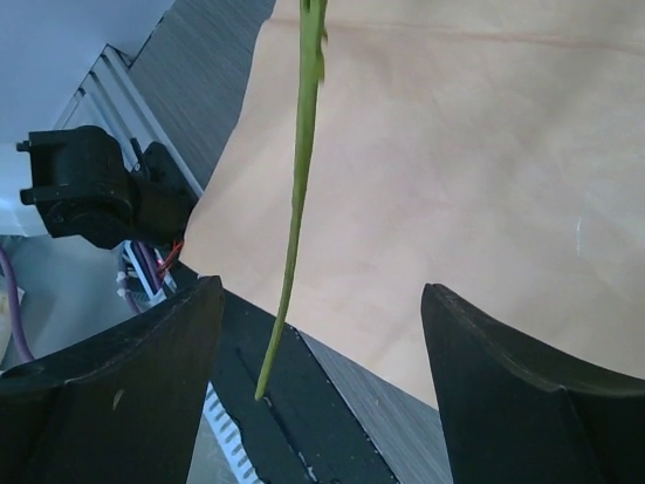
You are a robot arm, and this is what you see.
Compare the depth of point [489, 188] and point [245, 91]. Which is farther? point [245, 91]
Compare the depth of point [450, 261] and point [187, 362]. Which is farther? point [450, 261]
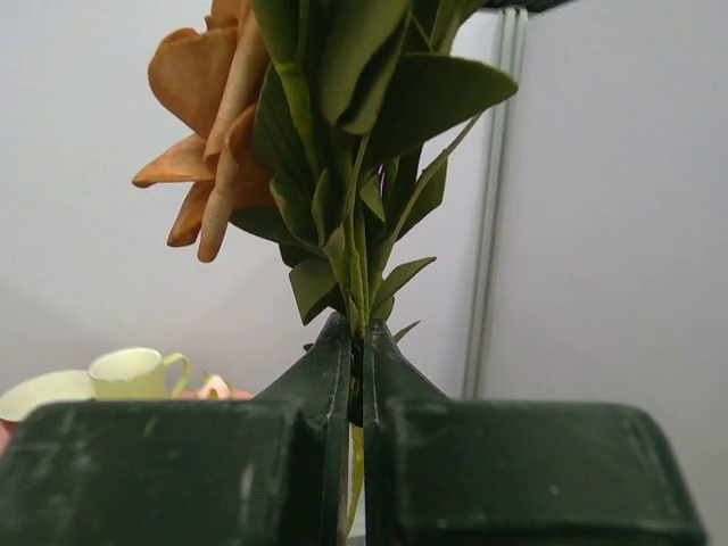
Compare the depth of point [684, 33] and point [286, 63]. Which is farther? point [684, 33]
Compare the depth of point [265, 251] and point [134, 58]. Which is farther? point [265, 251]
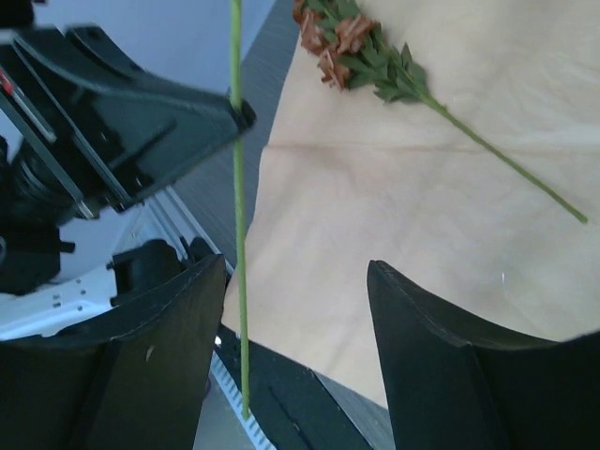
Compare the depth of point [413, 293] and point [361, 310]. Which is farther? point [361, 310]
Compare the depth of point [270, 432] and point [165, 426]. Which is farther? point [270, 432]
